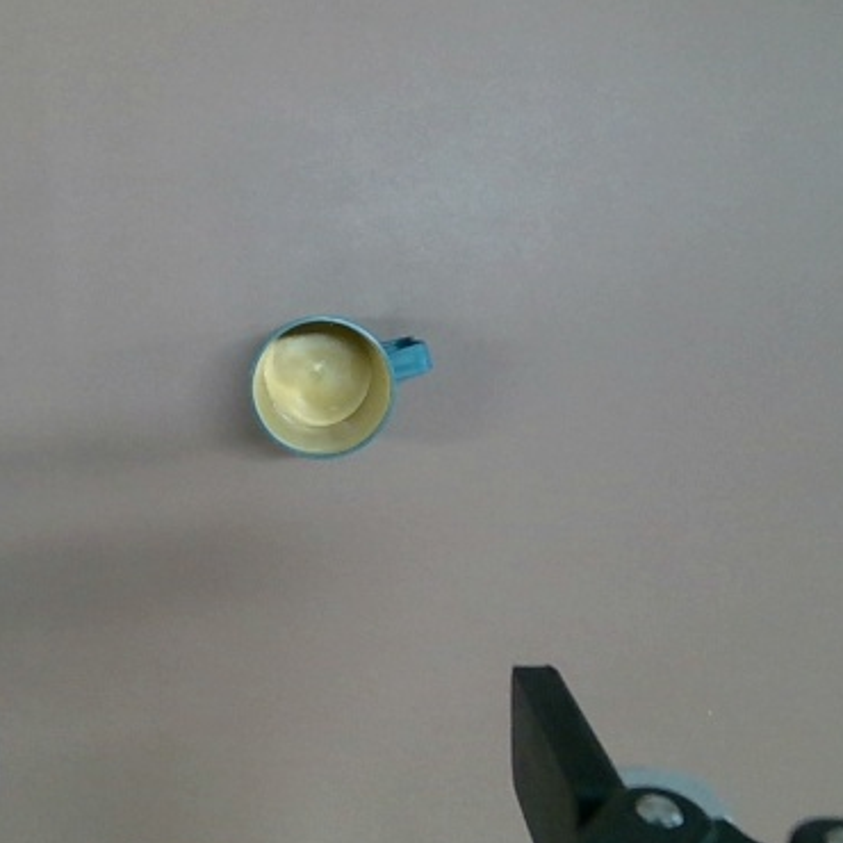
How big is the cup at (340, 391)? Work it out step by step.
Actual size ≈ 9.4 cm
Endpoints: (253, 368), (392, 406)
Size in the image = √((392 - 253)² + (406 - 368)²) = 144 px
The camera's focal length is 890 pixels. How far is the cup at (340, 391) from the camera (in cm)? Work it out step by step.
Depth = focal length × actual size / size in the image = 890 × 9.4 / 144 = 58.1 cm
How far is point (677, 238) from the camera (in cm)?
59.3
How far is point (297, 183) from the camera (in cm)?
58.7
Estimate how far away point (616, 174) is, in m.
0.59
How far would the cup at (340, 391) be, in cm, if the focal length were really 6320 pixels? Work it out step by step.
Depth = focal length × actual size / size in the image = 6320 × 9.4 / 144 = 412.6 cm
